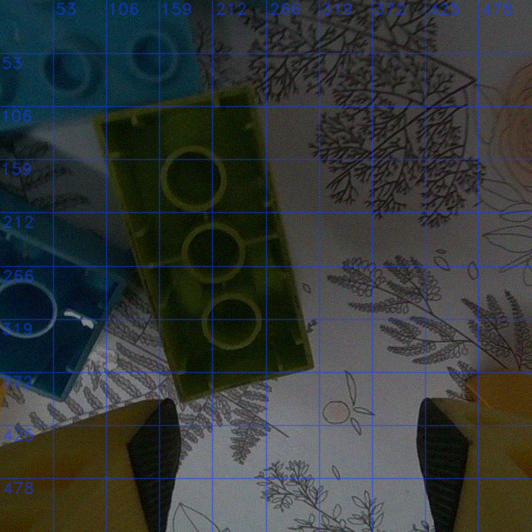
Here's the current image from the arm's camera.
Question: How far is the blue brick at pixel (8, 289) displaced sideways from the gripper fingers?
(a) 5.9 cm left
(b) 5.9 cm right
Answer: (a)

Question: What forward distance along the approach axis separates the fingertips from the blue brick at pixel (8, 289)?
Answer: 0.9 cm

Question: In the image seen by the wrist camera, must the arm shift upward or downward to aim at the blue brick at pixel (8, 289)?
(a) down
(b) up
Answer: (b)

